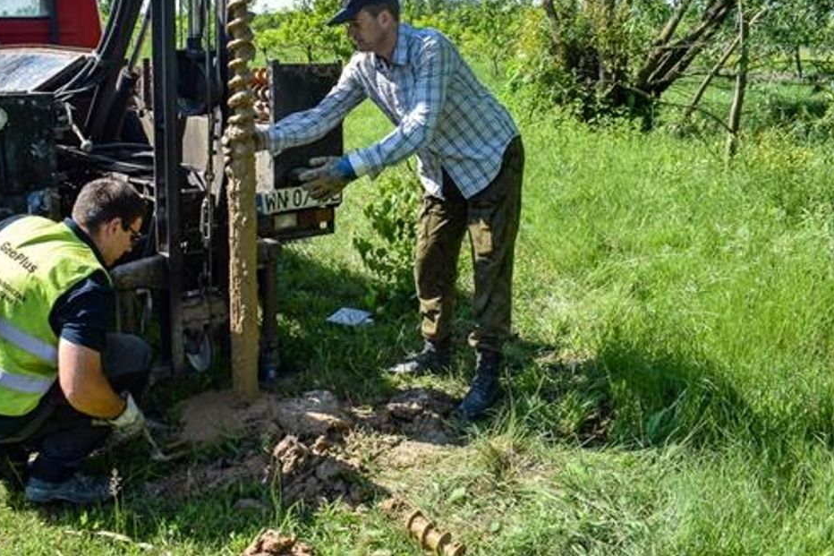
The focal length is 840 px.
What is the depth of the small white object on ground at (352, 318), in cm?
482.0
